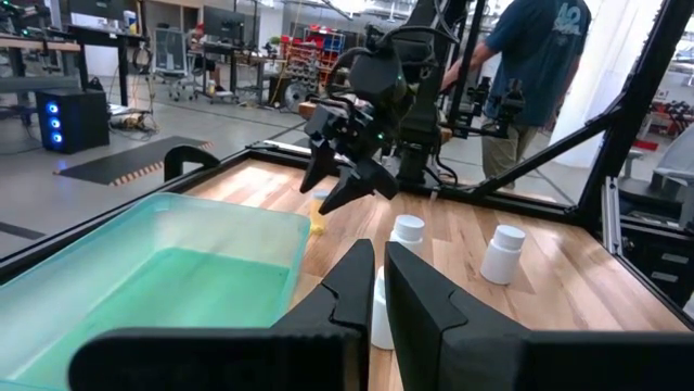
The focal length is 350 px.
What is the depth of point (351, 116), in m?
0.46
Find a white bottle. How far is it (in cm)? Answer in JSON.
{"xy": [502, 256], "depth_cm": 45.5}
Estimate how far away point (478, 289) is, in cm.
45.1
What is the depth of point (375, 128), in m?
0.48
